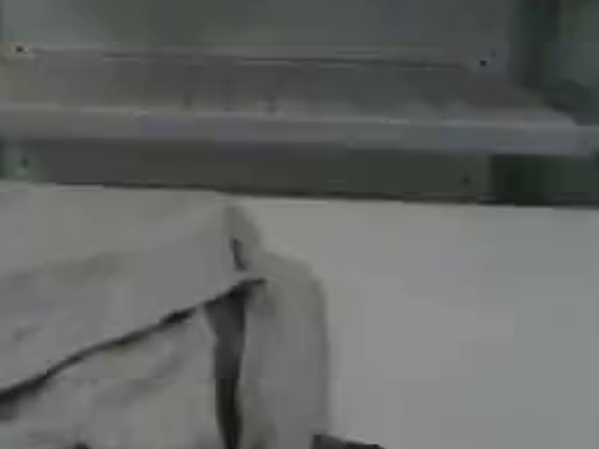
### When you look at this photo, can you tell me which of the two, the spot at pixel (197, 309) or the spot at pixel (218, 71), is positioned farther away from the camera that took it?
That's the spot at pixel (218, 71).

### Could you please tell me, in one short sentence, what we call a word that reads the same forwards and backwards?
Such a word is called a palindrome.

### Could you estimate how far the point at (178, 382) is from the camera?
It's about 0.28 m away.

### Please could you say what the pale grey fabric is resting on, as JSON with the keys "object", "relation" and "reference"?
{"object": "pale grey fabric", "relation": "on", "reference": "white surface"}

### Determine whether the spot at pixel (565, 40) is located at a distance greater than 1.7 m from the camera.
no

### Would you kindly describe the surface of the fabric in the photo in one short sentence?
It is plain, with folds and dark creases.

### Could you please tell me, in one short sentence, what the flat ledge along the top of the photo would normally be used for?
It looks like a shelf, which is normally used for storing or displaying things.

